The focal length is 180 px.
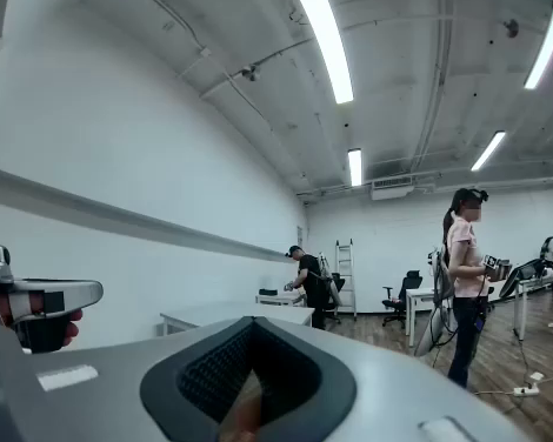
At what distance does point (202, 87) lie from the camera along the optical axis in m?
1.652

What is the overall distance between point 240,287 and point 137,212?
1.484 meters

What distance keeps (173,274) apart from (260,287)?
4.720ft

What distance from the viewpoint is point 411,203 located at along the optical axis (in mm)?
3793

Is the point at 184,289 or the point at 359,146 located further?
the point at 359,146

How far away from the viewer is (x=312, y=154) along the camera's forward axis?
323.0 cm

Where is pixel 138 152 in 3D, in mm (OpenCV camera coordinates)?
(-1014, -533, 1062)

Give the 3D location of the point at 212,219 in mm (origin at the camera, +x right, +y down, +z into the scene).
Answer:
(-632, -22, 1685)

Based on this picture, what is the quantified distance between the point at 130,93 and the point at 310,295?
9.500 feet

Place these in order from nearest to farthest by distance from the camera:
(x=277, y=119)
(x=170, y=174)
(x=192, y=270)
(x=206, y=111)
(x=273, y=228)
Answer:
(x=170, y=174) < (x=192, y=270) < (x=206, y=111) < (x=277, y=119) < (x=273, y=228)

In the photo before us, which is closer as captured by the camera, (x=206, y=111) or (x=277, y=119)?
(x=206, y=111)

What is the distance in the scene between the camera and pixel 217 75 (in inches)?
61.01

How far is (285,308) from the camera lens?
1.571 metres

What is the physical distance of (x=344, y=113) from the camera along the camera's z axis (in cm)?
234.5

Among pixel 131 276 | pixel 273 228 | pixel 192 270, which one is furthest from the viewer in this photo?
pixel 273 228

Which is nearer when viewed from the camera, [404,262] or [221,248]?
[221,248]

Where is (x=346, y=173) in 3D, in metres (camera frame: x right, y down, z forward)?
(1.548, -1.055, 3.794)

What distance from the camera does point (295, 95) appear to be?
207.2 centimetres

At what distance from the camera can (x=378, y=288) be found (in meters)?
3.658

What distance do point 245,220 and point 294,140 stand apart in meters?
1.660

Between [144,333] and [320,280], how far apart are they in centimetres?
201.2

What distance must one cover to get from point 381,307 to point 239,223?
372.8 centimetres

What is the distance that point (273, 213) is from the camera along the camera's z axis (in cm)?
295.3
